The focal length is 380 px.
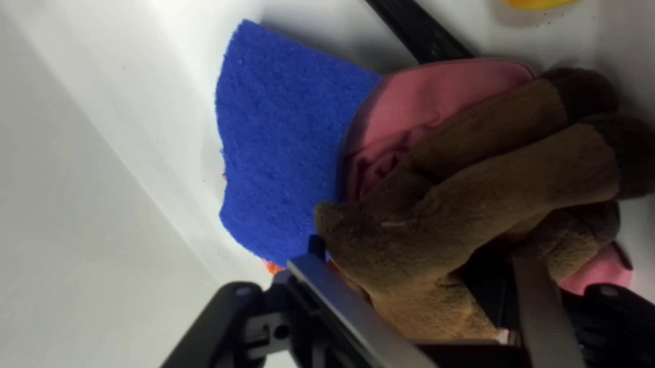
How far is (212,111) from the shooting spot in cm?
21.7

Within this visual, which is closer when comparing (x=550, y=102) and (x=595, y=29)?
(x=550, y=102)

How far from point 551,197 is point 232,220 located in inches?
5.96

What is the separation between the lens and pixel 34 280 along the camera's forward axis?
200mm

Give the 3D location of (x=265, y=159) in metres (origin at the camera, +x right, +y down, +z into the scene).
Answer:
(-0.031, -0.013, 0.181)

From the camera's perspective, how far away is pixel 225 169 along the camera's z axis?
0.632 feet

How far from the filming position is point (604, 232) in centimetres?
12.7

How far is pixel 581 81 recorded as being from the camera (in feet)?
0.394

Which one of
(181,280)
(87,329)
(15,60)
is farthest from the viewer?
(181,280)

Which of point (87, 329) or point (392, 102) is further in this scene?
point (87, 329)

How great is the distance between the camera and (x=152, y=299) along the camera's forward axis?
0.886 feet

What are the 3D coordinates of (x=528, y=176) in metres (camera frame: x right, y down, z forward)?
(0.059, -0.003, 0.112)

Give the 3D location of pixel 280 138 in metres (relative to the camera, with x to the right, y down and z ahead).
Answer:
(-0.023, -0.022, 0.175)

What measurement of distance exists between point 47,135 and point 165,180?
73mm

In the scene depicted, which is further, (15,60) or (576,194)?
(15,60)

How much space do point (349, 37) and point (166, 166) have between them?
15.5 cm

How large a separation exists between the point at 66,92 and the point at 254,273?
19.0 cm

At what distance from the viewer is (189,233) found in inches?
11.78

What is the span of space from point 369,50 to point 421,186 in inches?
3.14

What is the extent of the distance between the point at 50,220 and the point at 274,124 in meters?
0.143

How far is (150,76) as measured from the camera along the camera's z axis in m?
0.208

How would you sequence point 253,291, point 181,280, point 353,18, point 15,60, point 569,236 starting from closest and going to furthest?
point 253,291 → point 569,236 → point 353,18 → point 15,60 → point 181,280

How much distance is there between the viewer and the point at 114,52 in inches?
7.97
